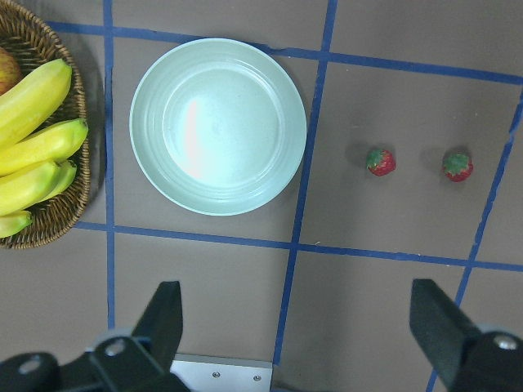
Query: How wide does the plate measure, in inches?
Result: 7.7 in
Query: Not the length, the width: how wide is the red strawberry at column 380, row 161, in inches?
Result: 1.3 in
